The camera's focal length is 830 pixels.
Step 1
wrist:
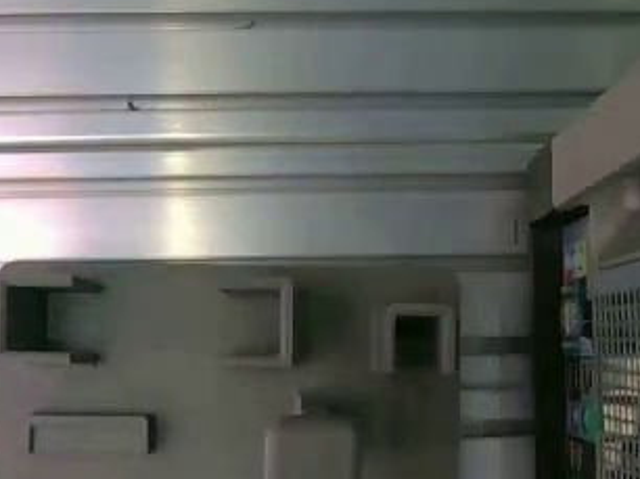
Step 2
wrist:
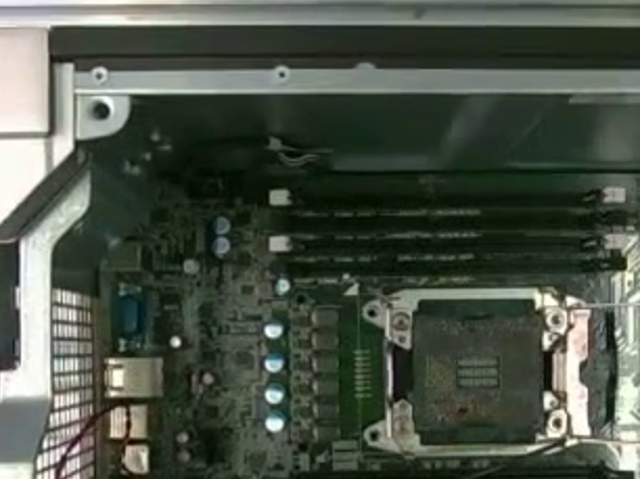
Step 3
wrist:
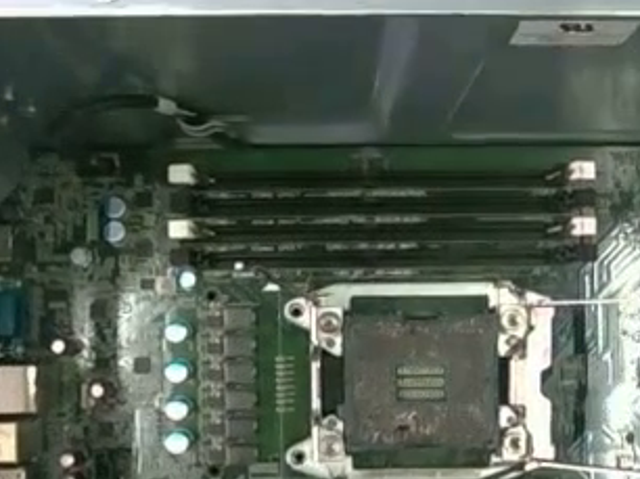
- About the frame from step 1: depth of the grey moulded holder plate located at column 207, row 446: 0.38 metres
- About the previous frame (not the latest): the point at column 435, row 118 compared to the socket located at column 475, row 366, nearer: the point at column 435, row 118
